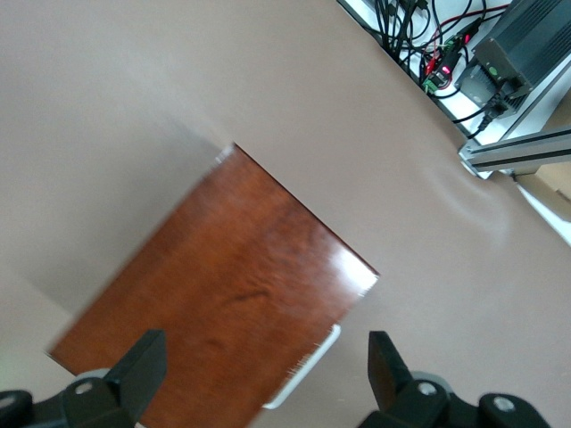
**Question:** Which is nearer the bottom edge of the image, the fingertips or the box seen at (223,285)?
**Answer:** The fingertips are closer to the bottom edge than the box seen at (223,285).

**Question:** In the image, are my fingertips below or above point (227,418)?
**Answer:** In the image, the fingertips are above point (227,418).

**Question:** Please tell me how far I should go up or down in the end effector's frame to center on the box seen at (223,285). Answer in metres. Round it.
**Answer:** Go 0.05 m down.

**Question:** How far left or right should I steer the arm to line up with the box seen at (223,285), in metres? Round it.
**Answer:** Roughly 0.07 m to the left.

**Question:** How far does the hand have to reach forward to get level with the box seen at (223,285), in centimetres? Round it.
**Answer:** I'd say 27 cm.

